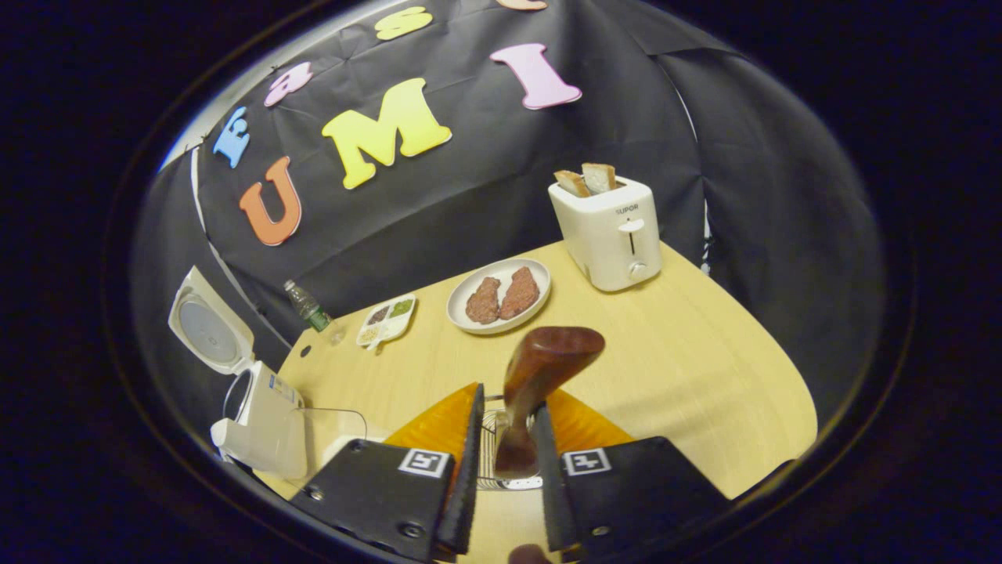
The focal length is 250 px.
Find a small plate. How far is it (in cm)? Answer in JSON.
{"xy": [502, 269], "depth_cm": 53.4}
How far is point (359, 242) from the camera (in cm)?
65.6
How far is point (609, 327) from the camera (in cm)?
32.1
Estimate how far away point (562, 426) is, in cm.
9.3
